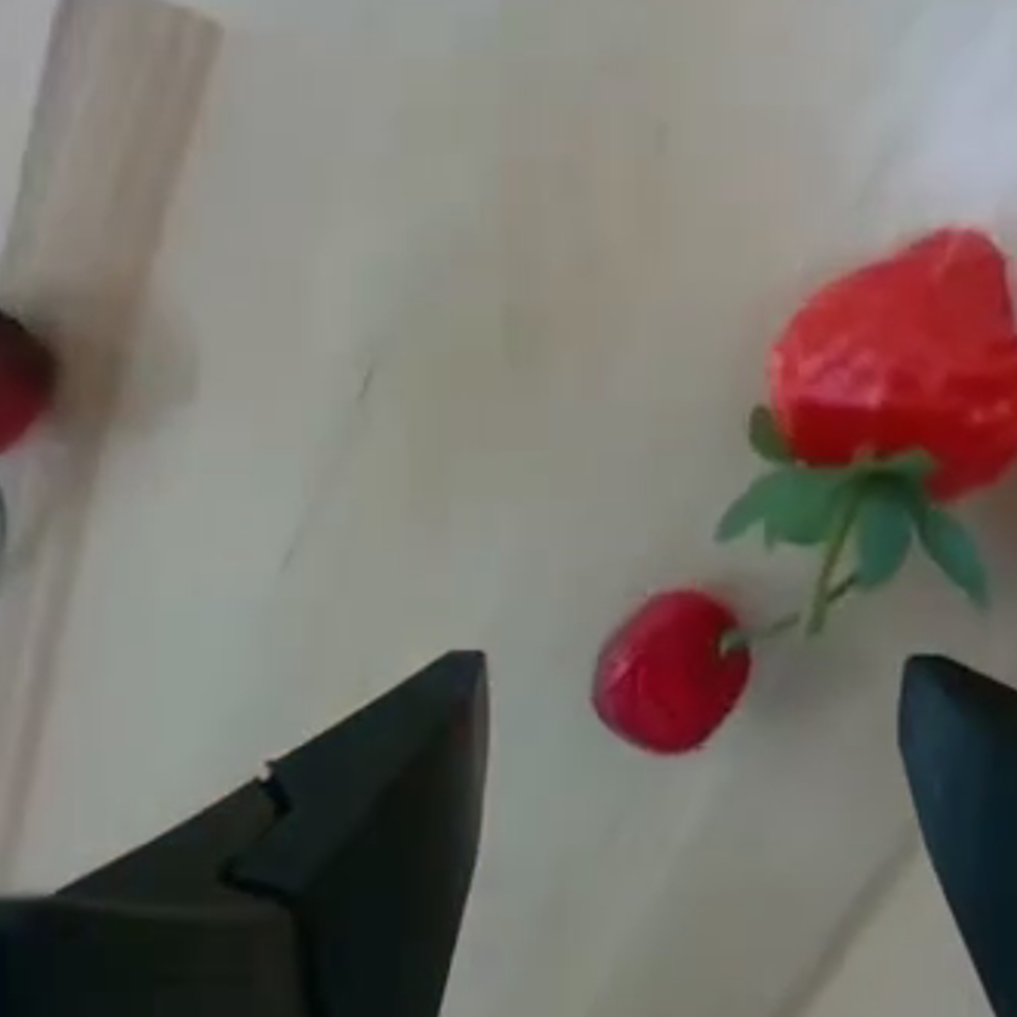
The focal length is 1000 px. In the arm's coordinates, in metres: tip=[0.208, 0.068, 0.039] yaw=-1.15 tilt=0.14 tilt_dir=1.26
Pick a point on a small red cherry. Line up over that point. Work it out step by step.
Small red cherry: at (670, 670)
Where the gripper would land: (704, 582)
Offset right in the picture ≈ -0.004 m
Offset up in the picture ≈ -0.010 m
Picture right, in the arm's axes = (cos(yaw), sin(yaw)) = (cos(-1.15), sin(-1.15)) = (0.408, -0.913)
Picture up, in the arm's axes = (-sin(yaw), cos(yaw)) = (0.913, 0.408)
Move = offset right × picture right + offset up × picture up = -0.004 × (0.408, -0.913) + (-0.010) × (0.913, 0.408) = (-0.011, 0.000) m
Goal = tip + move = (0.208, 0.068) + (-0.011, 0.000) = (0.197, 0.068) m
Distance to move = √((-0.011)² + 0.000²) = 0.011 m
Lined up already (within 0.02 m)? 0.011 < 0.02, so yes
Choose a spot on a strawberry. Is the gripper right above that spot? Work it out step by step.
Strawberry: at (901, 359)
Where the gripper would land: (704, 582)
Offset right in the picture ≈ 0.023 m
Offset up in the picture ≈ 0.036 m
Picture right, in the arm's axes = (cos(yaw), sin(yaw)) = (cos(-1.15), sin(-1.15)) = (0.408, -0.913)
Picture up, in the arm's axes = (-sin(yaw), cos(yaw)) = (0.913, 0.408)
Move = offset right × picture right + offset up × picture up = 0.023 × (0.408, -0.913) + 0.036 × (0.913, 0.408) = (0.042, -0.006) m
Goal = tip + move = (0.208, 0.068) + (0.042, -0.006) = (0.250, 0.062) m
Distance to move = √(0.042² + (-0.006)²) = 0.042 m
Lined up (within 0.02 m)? 0.042 ≥ 0.02, so no
